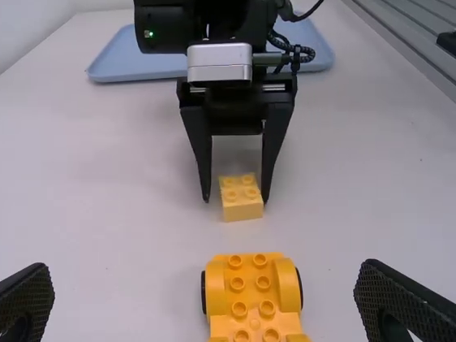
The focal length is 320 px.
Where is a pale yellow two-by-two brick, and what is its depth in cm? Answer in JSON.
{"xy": [242, 201], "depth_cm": 25.5}
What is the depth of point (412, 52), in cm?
46.0
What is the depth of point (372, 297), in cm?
8.6
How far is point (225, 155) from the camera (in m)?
0.331
